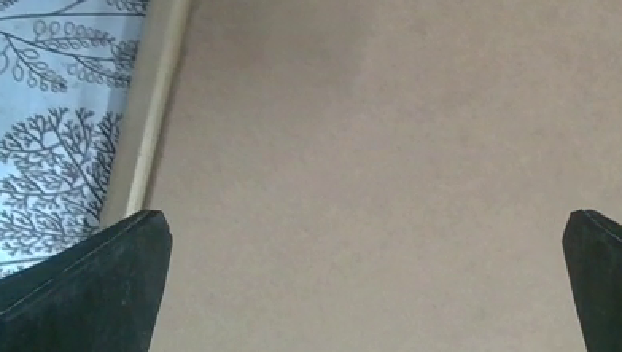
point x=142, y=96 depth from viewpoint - 174 mm
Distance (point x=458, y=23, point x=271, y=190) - 77 mm
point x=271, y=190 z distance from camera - 195 mm
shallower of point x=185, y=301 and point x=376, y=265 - Point x=185, y=301
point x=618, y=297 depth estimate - 114 mm
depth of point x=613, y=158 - 284 mm
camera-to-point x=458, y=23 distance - 206 mm
